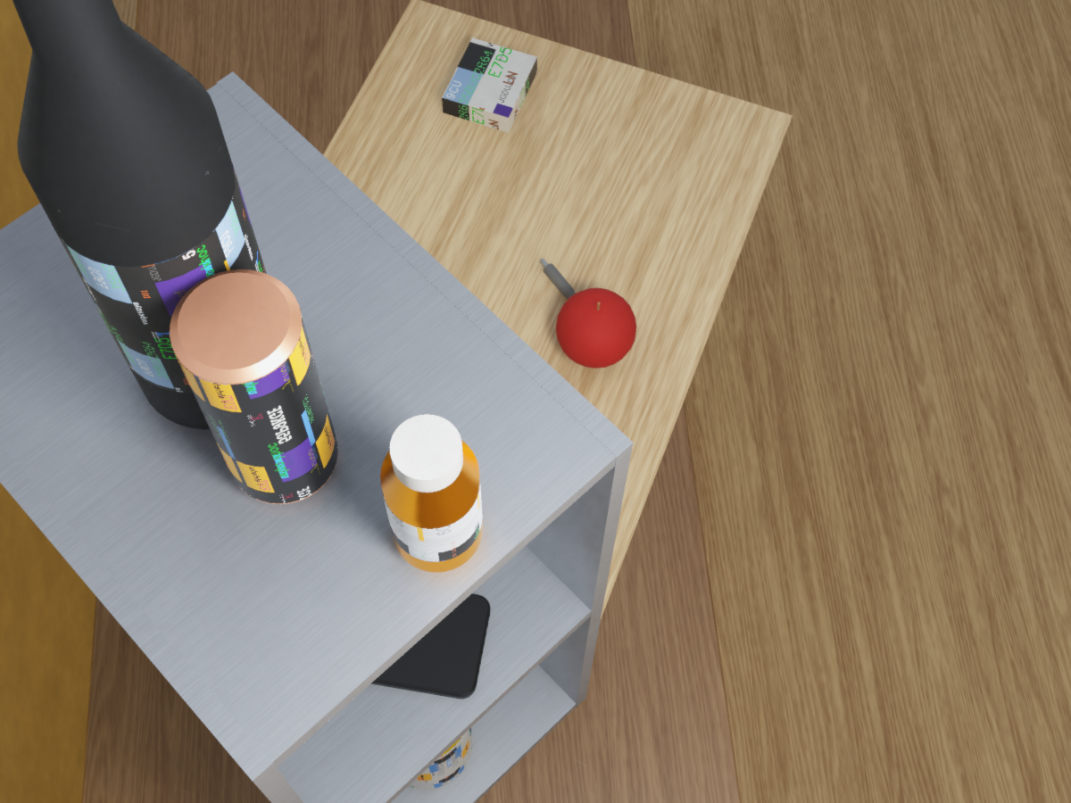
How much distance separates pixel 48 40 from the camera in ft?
1.483

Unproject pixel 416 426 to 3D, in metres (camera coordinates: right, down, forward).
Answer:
(-0.050, 0.010, 0.567)

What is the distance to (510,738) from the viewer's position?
1.091m

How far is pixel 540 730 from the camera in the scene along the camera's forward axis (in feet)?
3.590

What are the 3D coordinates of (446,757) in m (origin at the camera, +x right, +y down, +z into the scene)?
(-0.065, 0.262, 0.994)

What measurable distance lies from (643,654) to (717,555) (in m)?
0.724

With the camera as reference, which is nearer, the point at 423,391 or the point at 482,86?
the point at 423,391

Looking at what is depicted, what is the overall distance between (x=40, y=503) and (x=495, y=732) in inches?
21.06

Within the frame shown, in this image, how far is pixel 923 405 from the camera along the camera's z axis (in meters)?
1.950

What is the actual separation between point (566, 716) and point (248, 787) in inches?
10.29

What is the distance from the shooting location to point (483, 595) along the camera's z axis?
88.9cm

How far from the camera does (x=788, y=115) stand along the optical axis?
1.391m

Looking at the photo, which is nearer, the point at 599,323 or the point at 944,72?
the point at 599,323

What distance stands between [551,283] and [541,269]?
19 mm

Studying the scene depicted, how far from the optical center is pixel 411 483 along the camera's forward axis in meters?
0.561

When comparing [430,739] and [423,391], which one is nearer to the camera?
[423,391]

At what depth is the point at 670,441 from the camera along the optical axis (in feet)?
4.019
